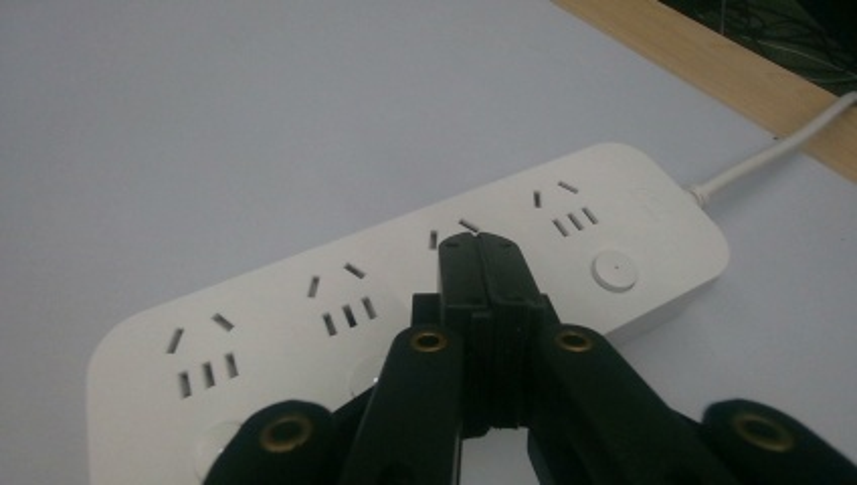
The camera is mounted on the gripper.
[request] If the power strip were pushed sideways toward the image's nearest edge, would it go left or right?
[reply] left
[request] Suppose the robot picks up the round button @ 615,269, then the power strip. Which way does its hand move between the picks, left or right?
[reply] left
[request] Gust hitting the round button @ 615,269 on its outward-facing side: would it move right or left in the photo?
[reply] left
